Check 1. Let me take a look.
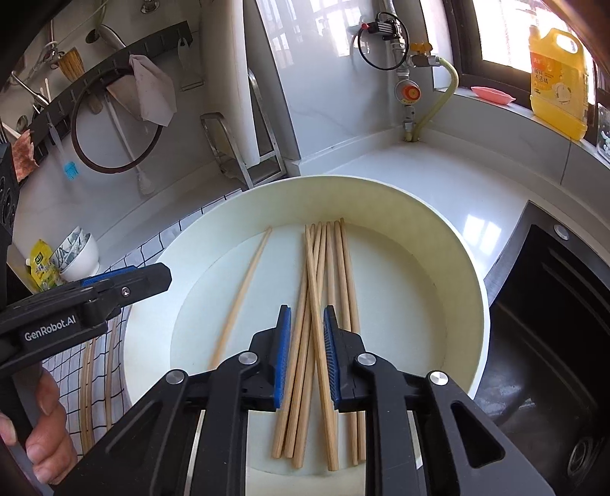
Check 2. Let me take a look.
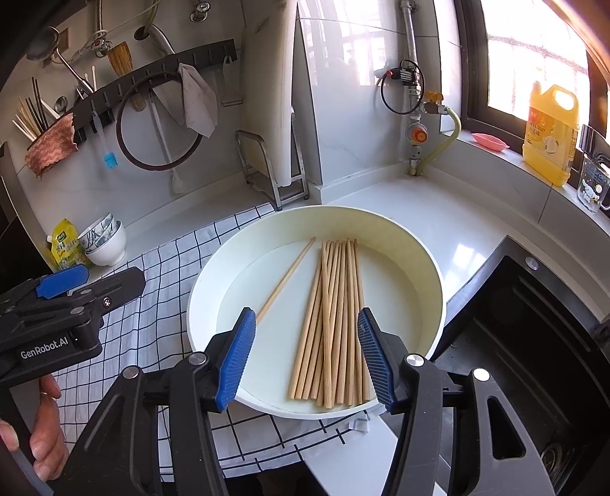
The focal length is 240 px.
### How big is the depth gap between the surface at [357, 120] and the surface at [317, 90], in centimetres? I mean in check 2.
7.9 cm.

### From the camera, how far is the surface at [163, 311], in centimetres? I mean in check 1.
20.5 cm.

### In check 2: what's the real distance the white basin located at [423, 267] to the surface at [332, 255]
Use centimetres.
13.2 cm.

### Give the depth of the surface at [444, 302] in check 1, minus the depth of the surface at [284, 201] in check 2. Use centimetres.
-33.1 cm.

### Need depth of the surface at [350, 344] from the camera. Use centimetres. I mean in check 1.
9.0 cm.

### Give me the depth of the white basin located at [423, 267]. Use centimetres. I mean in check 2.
25.8 cm.

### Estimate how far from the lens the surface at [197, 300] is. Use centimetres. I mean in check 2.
25.4 cm.

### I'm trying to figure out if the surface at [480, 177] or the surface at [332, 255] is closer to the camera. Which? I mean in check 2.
The surface at [332, 255].

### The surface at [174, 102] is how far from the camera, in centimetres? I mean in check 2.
39.3 cm.

